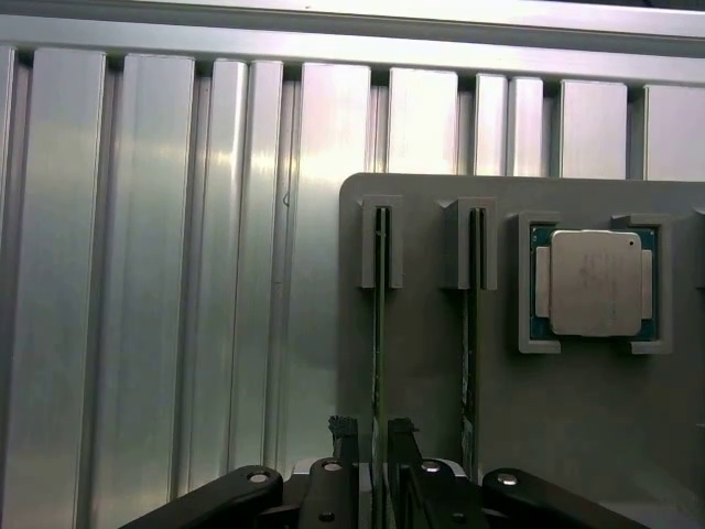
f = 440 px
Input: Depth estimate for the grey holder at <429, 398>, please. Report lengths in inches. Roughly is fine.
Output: 7 in
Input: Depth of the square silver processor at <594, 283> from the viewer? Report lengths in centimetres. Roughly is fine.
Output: 17 cm
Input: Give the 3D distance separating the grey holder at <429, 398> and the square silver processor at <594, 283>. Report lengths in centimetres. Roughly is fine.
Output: 8 cm
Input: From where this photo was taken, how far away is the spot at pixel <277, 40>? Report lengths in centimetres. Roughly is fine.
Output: 20 cm
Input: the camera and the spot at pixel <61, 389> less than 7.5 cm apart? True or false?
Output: false
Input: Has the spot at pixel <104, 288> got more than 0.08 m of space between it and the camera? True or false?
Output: true
